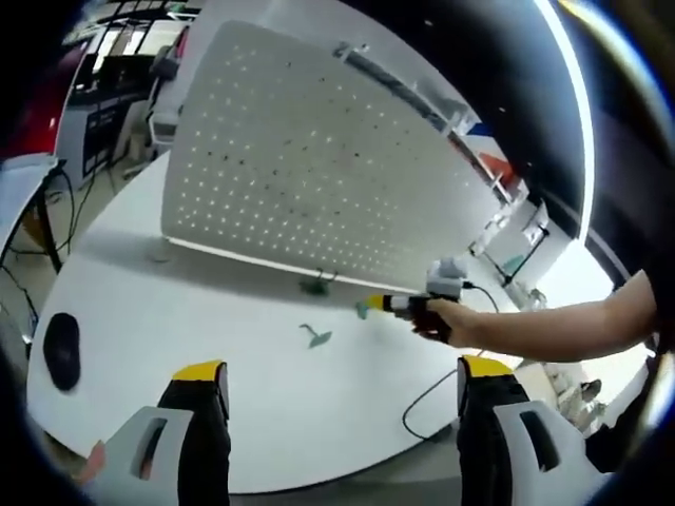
<question>Depth check: is the point at [224, 225] in front of the point at [523, 317] from the camera's point of view? Yes or no?</question>
<answer>No</answer>
<question>Depth check: is the point at [478, 283] in front of the point at [445, 231] from the camera's point of view? Yes or no?</question>
<answer>No</answer>
<question>Depth check: is the point at [516, 260] in front of the point at [159, 342] from the camera's point of view? Yes or no?</question>
<answer>No</answer>
<question>What distance is the point at [502, 212] from the camera at? A rough figure will do. Say it as you would aloud.</question>
<answer>One hundred fifty-two inches</answer>
<question>What's the straight distance from the point at [516, 260] over to the point at [502, 212]? A rough figure will do. Say it as you would aloud.</question>
<answer>One hundred fifteen inches</answer>
<question>how far is the point at [159, 342] from the point at [478, 283] in real life
A rough figure will do. Say it as you would aloud.</question>
<answer>Fifty-eight inches</answer>
